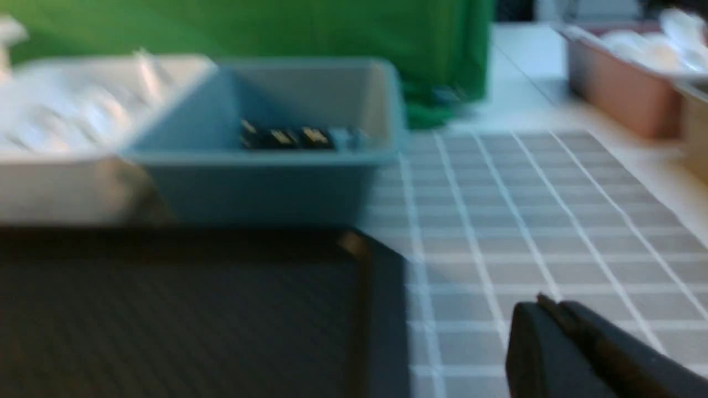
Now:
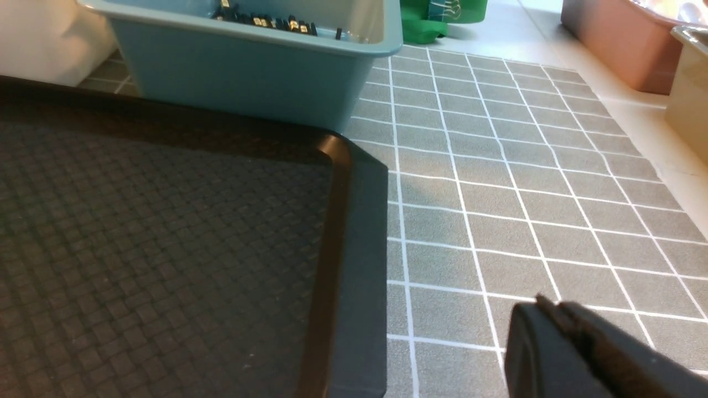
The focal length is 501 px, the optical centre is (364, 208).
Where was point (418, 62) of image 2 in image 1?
[428, 146]
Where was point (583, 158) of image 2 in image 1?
[603, 217]
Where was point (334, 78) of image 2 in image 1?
[346, 181]
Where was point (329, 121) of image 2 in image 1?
[347, 218]
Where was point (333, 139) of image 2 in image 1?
[351, 235]
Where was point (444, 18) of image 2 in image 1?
[449, 104]
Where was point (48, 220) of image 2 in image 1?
[99, 353]
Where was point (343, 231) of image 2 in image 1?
[365, 328]
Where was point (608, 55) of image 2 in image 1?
[616, 110]
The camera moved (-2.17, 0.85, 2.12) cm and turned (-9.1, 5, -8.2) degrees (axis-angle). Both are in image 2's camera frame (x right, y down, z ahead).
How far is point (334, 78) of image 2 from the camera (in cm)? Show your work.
Match in image 1: (346, 181)
Lens distortion: small
Without the rotation = (346, 181) rotated by (9.1, -5, 8.2) degrees = (311, 94)
Shift in x = 311 − 334 = -23 px
Pixels from centre = 311 − 364 = -53 px
Depth = (focal length × move right − pixels from centre × move ahead) ÷ shift = (501 × (-2.17) − (-53) × 2.12) ÷ (-23) = (-1087.17 − (-112.36)) ÷ (-23) = -974.81 ÷ (-23) = 42.4 cm
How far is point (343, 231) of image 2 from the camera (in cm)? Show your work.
Match in image 1: (365, 328)
Lens distortion: small
Without the rotation = (365, 328) rotated by (9.1, -5, 8.2) degrees = (311, 243)
Shift in x = 311 − 343 = -32 px
Pixels from centre = 311 − 364 = -53 px
Depth = (focal length × move right − pixels from centre × move ahead) ÷ shift = (501 × (-2.17) − (-53) × 2.12) ÷ (-32) = (-1087.17 − (-112.36)) ÷ (-32) = -974.81 ÷ (-32) = 30.5 cm
